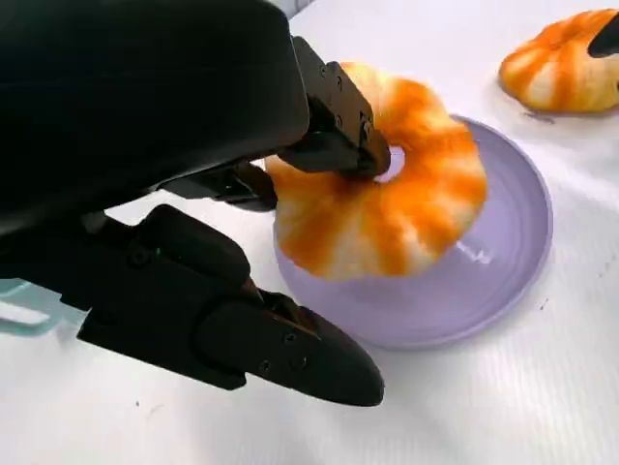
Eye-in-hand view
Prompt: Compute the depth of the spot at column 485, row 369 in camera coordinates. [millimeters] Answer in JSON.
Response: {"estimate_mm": 239}

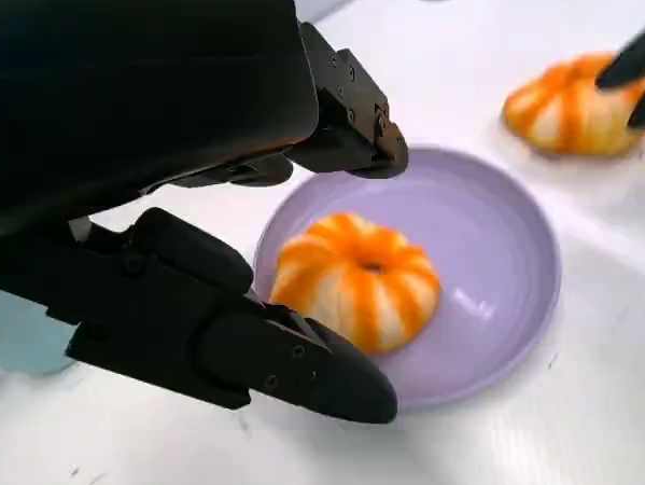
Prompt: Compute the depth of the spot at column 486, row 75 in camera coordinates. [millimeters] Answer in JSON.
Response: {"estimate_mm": 397}

